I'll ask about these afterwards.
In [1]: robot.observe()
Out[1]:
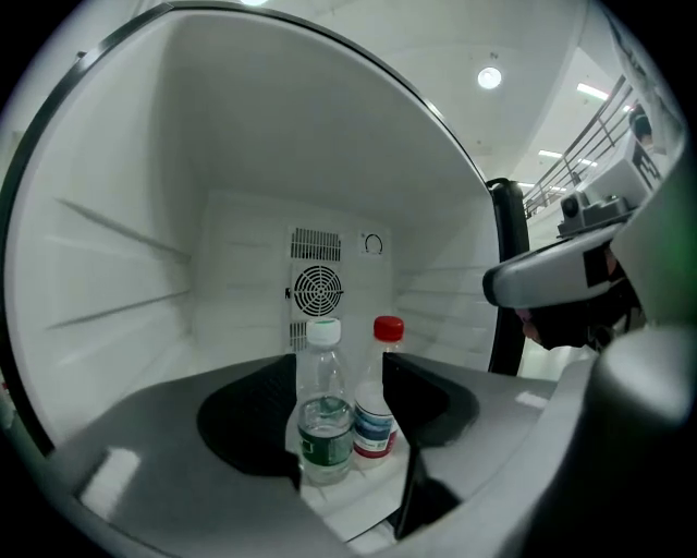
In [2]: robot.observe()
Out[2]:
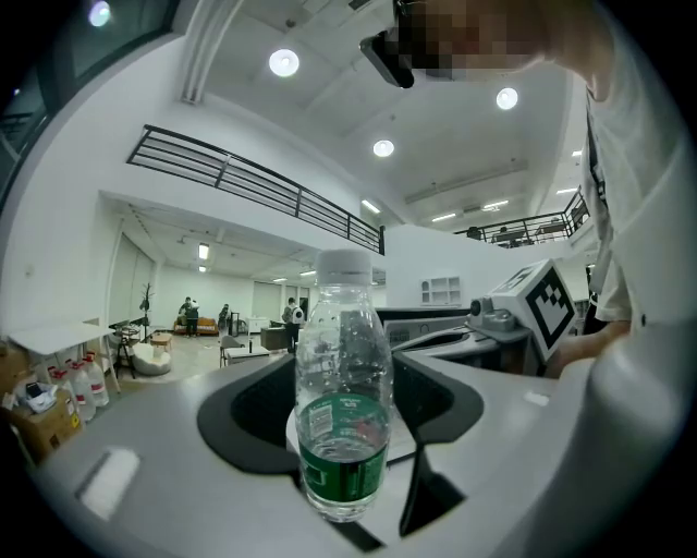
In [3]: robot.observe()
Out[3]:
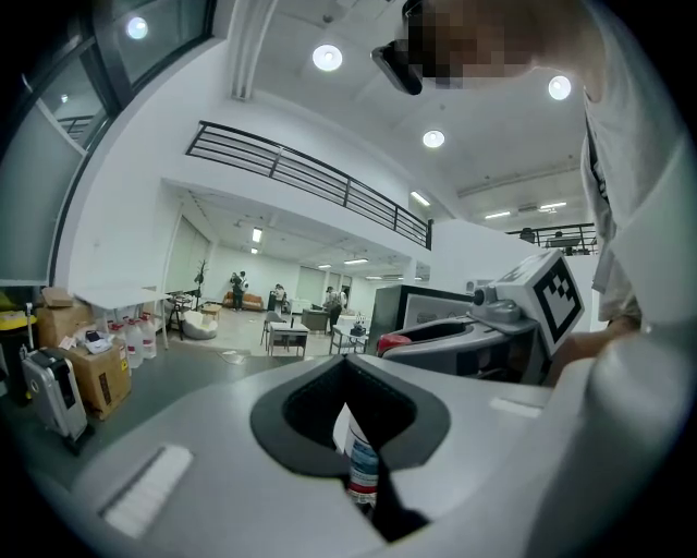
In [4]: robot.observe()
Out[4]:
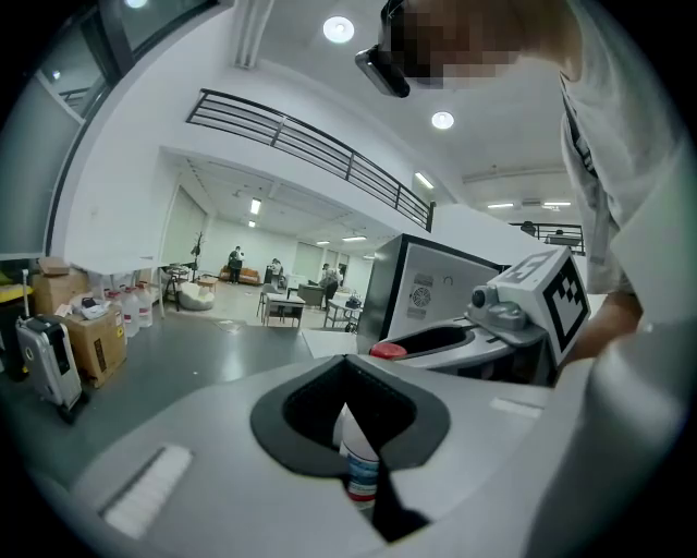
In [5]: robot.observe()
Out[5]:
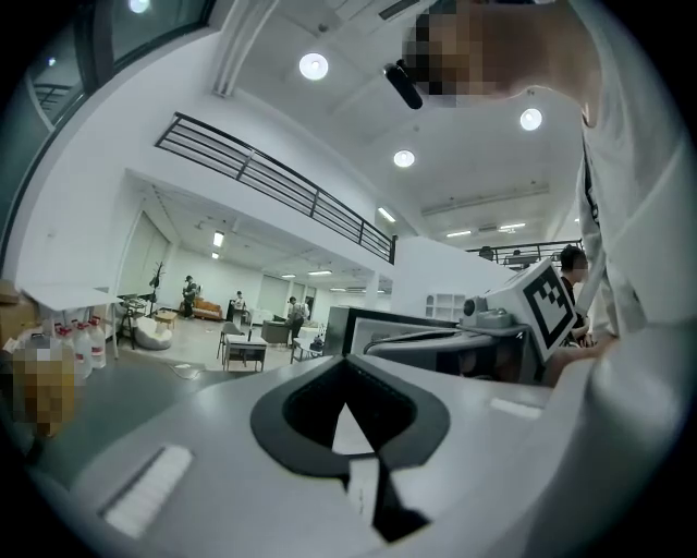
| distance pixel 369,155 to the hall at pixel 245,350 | 586.9 cm |
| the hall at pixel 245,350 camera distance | 230.9 cm |
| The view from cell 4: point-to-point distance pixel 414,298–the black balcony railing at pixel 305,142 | 328.3 cm |
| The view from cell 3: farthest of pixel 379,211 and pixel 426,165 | pixel 426,165 |
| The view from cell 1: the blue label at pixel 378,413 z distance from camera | 14.8 cm |
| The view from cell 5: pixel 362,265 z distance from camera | 405.7 cm |
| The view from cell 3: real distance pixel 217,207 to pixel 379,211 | 383.0 cm |
